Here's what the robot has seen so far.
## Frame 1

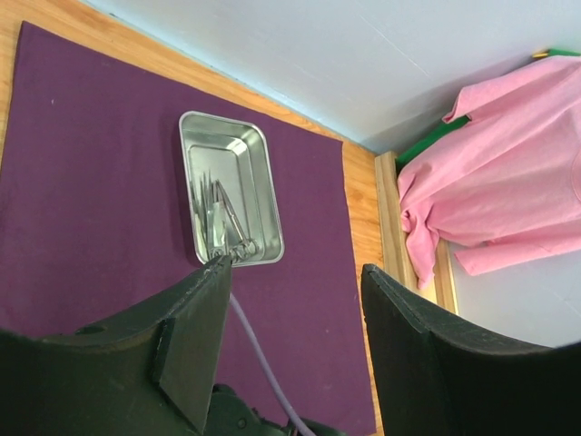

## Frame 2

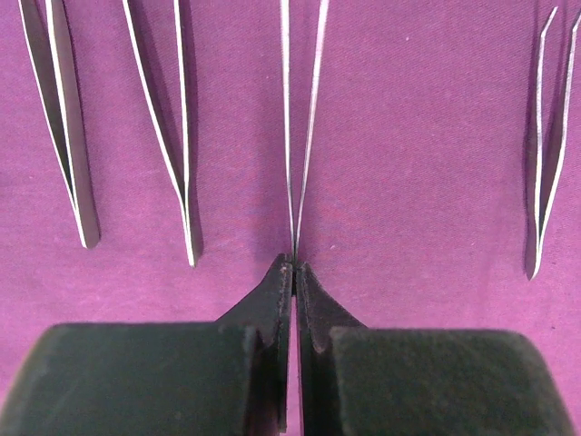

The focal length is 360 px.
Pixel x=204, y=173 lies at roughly 13.9 cm from the camera.
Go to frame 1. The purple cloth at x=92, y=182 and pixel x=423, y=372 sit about 48.3 cm from each other.
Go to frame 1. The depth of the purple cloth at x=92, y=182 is 45.2 cm.
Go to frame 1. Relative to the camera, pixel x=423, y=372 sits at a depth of 7.2 cm.
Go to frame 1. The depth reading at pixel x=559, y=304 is 76.3 cm.
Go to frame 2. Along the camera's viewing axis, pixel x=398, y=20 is 11.7 cm out.
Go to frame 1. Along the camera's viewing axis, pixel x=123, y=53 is 52.7 cm out.
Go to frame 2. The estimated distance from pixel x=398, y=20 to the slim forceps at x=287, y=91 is 4.4 cm.
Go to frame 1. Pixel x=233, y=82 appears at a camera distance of 66.5 cm.
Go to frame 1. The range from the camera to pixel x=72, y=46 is 47.7 cm.
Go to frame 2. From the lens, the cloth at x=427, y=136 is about 13.0 cm away.
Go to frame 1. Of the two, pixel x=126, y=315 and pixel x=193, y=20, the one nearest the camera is pixel x=126, y=315.
